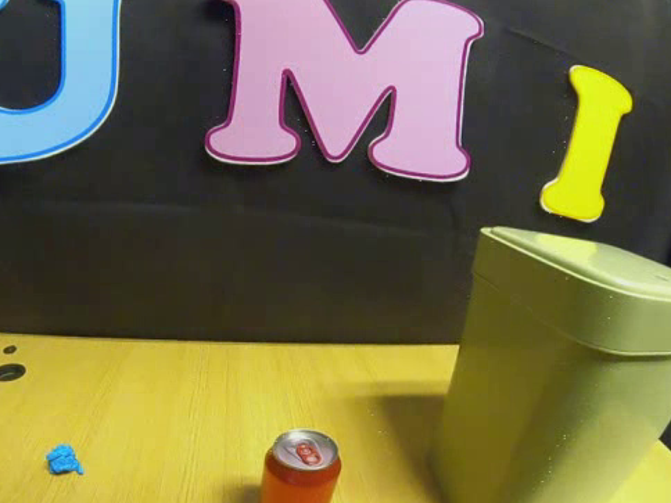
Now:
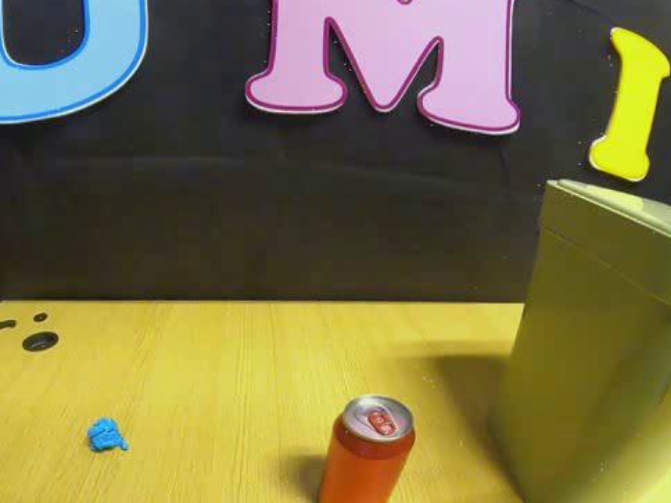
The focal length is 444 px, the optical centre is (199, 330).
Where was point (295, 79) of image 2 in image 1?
[252, 131]
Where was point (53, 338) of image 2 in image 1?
[20, 370]
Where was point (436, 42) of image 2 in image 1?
[389, 91]
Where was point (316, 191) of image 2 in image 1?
[270, 238]
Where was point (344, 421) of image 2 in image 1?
[274, 453]
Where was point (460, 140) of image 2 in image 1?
[409, 188]
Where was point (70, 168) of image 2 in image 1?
[41, 209]
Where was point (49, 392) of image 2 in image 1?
[13, 419]
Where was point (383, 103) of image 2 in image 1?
[334, 153]
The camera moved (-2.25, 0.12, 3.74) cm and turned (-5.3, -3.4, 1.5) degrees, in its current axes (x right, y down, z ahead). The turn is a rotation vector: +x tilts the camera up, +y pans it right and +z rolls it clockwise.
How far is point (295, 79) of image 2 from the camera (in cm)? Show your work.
Match in image 1: (252, 131)
Lens distortion: too large to triangulate
Estimated depth ≈ 42.2 cm
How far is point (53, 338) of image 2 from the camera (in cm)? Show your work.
Match in image 1: (20, 370)
Lens distortion: too large to triangulate
Estimated depth ≈ 61.4 cm
